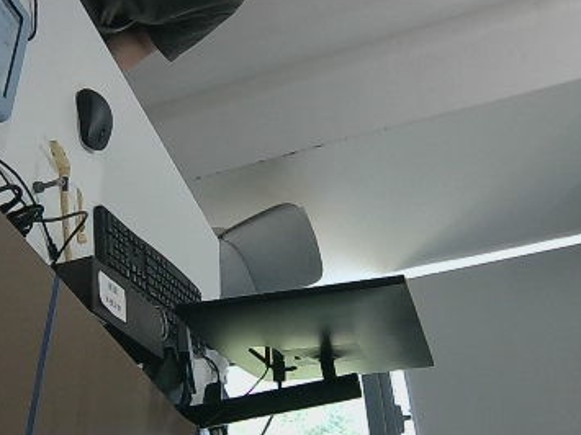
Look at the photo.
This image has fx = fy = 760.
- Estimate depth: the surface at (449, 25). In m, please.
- 2.55m from the camera.
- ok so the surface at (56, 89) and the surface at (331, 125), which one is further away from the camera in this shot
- The surface at (331, 125) is the farther one.
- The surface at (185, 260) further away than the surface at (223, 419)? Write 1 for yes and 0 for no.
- 1
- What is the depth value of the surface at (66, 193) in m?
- 1.09m from the camera.
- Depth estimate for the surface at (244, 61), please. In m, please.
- Depth: 2.61m.
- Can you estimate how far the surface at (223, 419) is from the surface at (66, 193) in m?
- Looks like 0.45m.
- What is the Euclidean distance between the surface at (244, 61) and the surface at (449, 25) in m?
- It comes to 0.67m.
